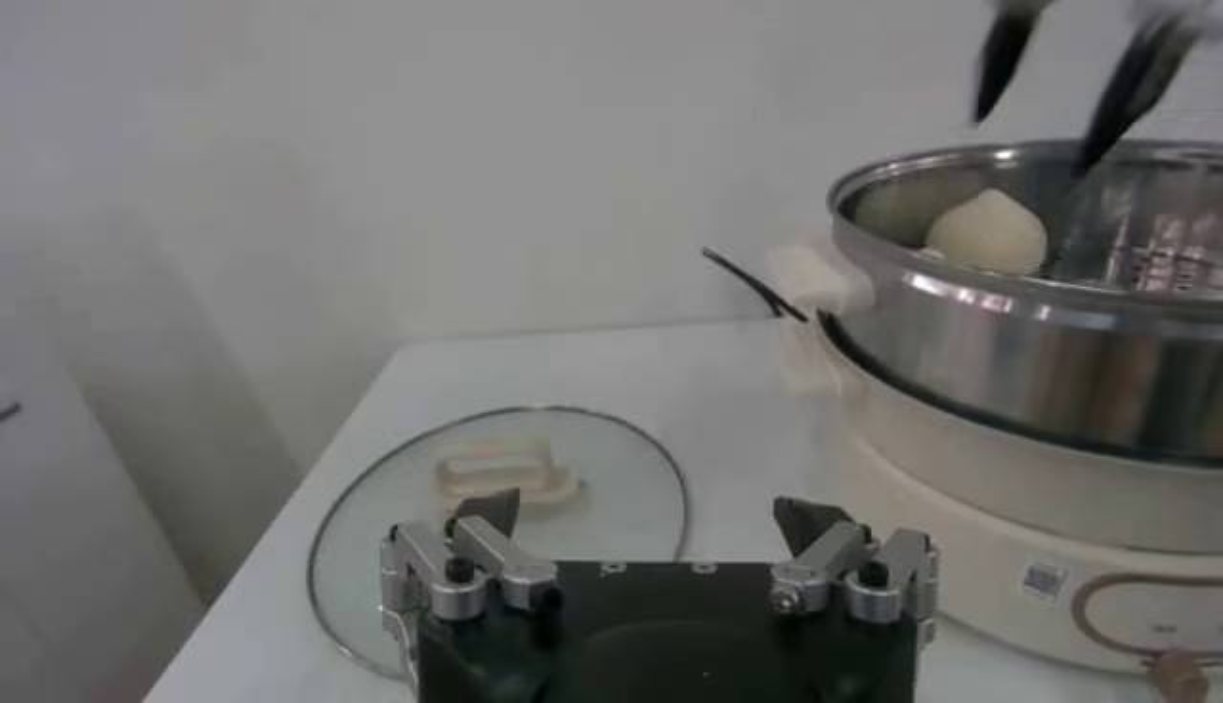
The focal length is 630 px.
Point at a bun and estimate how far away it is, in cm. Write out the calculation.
Location: (986, 230)
Endpoints: (946, 212), (1041, 260)
Apparent span = √((1041 − 946)² + (260 − 212)²) = 106 px
Actual span ≈ 6.8 cm
Depth = focal length × actual span / apparent span = 630 × 6.8 / 106 = 40.4 cm
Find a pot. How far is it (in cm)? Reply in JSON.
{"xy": [1013, 362], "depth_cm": 26.2}
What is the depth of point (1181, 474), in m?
0.245
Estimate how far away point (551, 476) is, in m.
0.457
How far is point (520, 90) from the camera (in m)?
0.620
